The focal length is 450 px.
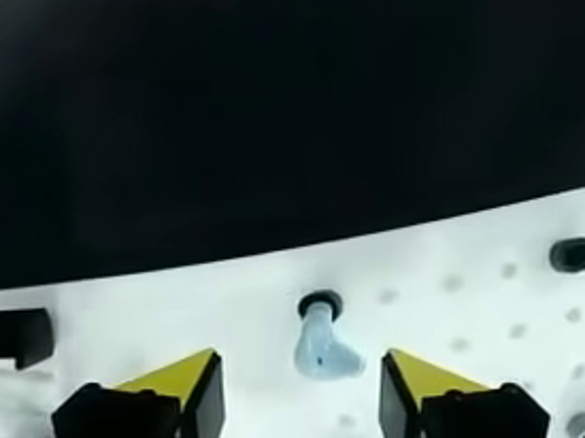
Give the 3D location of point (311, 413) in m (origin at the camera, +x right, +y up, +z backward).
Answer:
(0.006, -0.065, -0.141)

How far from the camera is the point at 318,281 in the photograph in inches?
5.70

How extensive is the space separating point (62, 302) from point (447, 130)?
0.16 m

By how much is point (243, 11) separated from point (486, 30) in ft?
0.31

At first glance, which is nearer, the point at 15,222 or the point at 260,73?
the point at 260,73

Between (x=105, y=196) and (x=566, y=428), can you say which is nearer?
(x=566, y=428)

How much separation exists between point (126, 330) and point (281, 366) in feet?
0.20

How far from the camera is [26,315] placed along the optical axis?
0.16 metres

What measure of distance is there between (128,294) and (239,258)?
0.152 ft

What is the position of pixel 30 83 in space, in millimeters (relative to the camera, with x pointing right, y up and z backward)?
(-132, 65, -191)

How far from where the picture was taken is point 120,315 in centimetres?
16.1

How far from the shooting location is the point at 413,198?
0.472 ft

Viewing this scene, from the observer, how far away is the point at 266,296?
5.84 inches

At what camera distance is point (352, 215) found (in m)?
0.15

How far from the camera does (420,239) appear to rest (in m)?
0.14

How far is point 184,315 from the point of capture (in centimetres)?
15.5

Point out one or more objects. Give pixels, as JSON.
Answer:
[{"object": "light blue earbud", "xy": [326, 345]}]

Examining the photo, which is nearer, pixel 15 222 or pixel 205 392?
pixel 205 392
